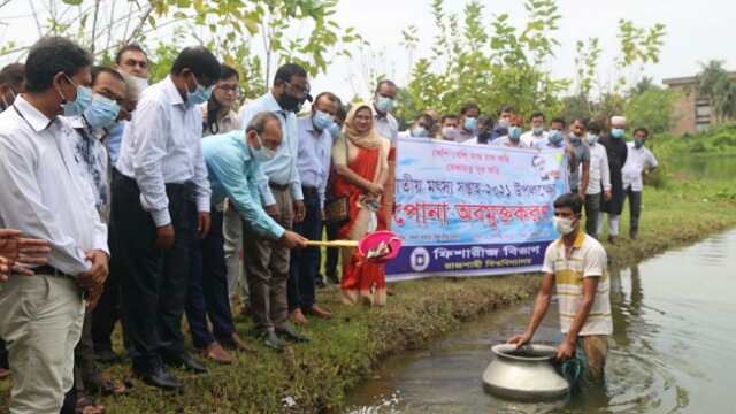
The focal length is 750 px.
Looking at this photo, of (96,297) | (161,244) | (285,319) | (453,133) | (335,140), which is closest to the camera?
(96,297)

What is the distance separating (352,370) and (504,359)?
1.08 m

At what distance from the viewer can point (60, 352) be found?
2852mm

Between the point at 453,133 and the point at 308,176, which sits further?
the point at 453,133

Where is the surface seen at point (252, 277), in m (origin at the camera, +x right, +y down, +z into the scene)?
(-0.83, 0.51, 5.40)

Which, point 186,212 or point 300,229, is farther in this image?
point 300,229

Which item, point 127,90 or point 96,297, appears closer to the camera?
point 96,297

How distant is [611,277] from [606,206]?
1.88m

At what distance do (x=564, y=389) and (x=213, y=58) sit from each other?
10.2ft

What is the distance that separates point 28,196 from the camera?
2.75m

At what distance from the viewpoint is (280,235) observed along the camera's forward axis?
5.18 metres

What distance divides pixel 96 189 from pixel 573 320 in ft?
10.6

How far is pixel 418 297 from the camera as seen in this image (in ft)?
23.8

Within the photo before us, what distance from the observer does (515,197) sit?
933cm

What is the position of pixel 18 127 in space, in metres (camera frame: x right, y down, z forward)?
(-1.30, -0.30, 2.79)

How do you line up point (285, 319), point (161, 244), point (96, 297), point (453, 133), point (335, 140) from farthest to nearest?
point (453, 133), point (335, 140), point (285, 319), point (161, 244), point (96, 297)

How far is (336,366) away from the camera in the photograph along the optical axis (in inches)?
205

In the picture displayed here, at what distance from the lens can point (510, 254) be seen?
916 cm

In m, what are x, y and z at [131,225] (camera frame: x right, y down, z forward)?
(-1.33, 0.11, 4.20)

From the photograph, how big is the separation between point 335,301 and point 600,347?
8.52 ft

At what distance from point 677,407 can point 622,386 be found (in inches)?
18.4

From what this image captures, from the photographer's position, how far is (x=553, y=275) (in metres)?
5.52

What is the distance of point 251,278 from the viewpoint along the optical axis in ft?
17.7
